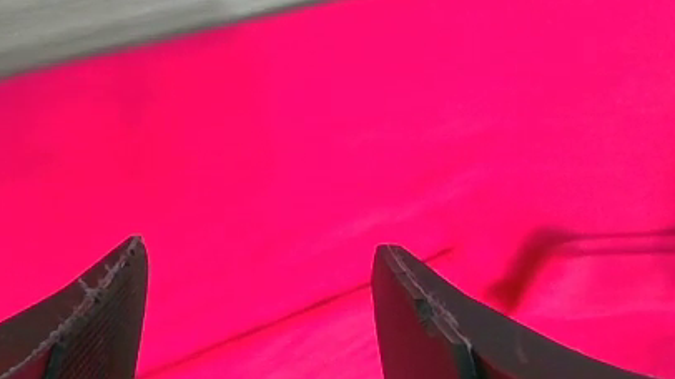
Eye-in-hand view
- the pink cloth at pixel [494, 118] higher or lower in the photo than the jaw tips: higher
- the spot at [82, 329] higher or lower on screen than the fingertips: lower
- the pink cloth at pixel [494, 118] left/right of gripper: right
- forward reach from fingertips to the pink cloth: 9.3 cm
